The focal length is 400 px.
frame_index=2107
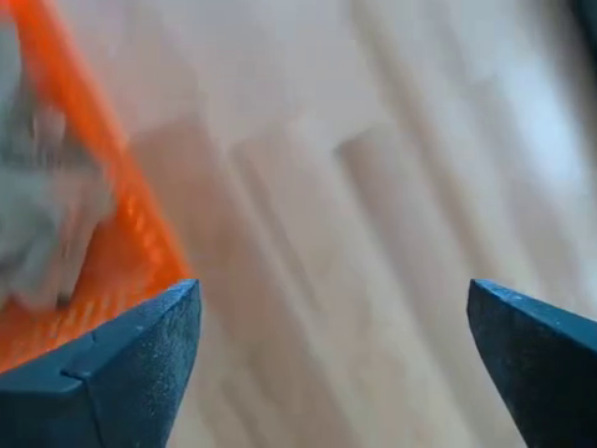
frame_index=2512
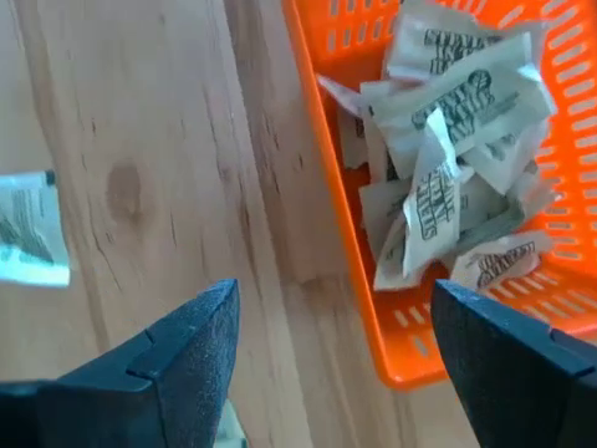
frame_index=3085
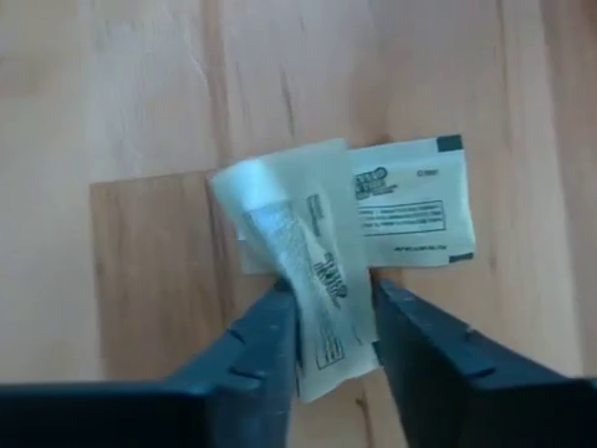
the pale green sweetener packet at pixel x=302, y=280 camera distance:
105 millimeters
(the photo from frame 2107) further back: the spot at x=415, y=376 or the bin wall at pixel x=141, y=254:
The spot at x=415, y=376
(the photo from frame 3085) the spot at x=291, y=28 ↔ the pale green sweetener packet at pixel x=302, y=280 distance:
71 millimeters
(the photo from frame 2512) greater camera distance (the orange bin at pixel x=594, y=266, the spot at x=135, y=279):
The spot at x=135, y=279
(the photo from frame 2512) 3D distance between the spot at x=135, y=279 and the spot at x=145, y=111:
82 millimeters
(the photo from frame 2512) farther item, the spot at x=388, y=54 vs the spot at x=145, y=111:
The spot at x=145, y=111
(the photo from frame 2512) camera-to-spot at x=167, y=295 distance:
199 millimeters
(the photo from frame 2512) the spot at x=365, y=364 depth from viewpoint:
201 millimeters
